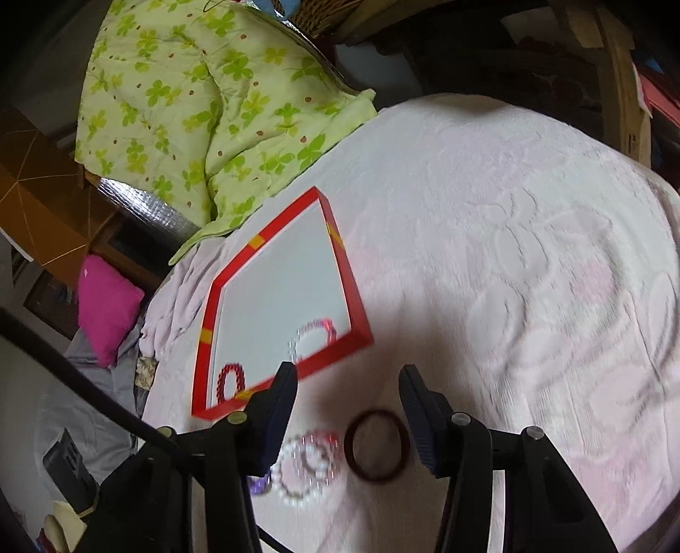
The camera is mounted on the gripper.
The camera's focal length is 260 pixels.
Operator: How far are pixel (143,232) and pixel (261,408) from each other, in cm? No need to be exact.
Robot: 125
Operator: Is pixel (143,232) further back in the scene than pixel (261,408)? (Y/N)
Robot: Y
Operator: Say the depth of pixel (162,440). (in cm) No need to be exact.
Robot: 5
Operator: Depth estimate for pixel (307,255), please. (in cm) No need to be exact.
Robot: 33
Operator: If you measured straight from pixel (162,440) to pixel (394,335) with a ruler, what would you get, in cm? No need to be exact.
Robot: 18
Operator: Calculate the distance from pixel (361,289) to pixel (415,100). (in cm) No need to be exact.
Robot: 47
